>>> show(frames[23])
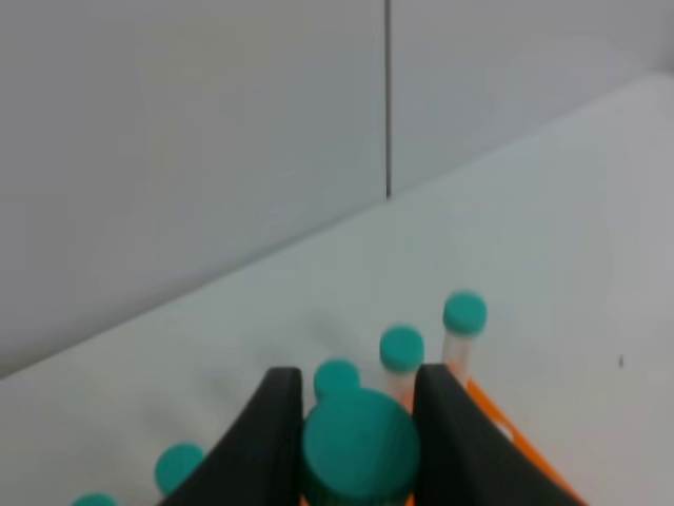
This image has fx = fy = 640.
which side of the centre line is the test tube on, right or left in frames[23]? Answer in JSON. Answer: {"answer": "right"}
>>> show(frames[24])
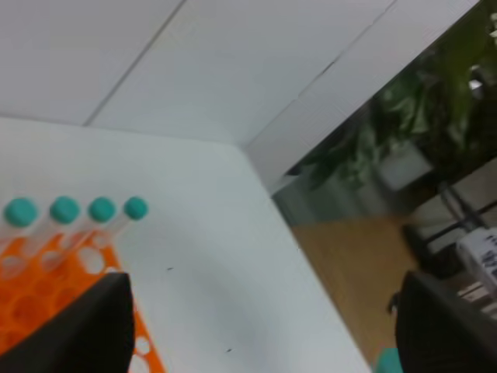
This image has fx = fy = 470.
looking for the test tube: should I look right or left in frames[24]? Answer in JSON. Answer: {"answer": "left"}
